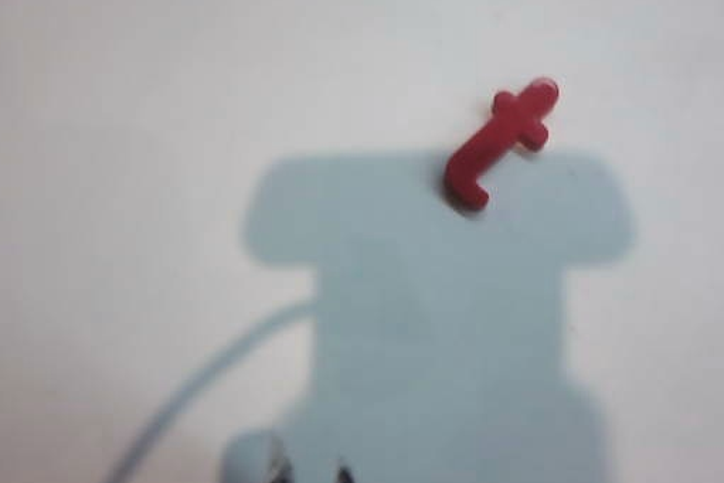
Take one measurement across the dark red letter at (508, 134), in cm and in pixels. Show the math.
True span ≈ 3.4 cm
Edges: (456, 207), (548, 80)
Span in pixels = √((548 - 456)² + (207 - 80)²) = 157 px
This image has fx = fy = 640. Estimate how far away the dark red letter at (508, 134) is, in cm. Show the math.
Distance from the camera = focal length × true span / span in pixels = 640 × 3.4 / 157 = 13.9 cm
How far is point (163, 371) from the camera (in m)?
0.143
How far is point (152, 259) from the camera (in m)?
0.147
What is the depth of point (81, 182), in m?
0.151
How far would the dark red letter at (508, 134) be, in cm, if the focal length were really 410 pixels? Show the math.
Distance from the camera = focal length × true span / span in pixels = 410 × 3.4 / 157 = 8.9 cm
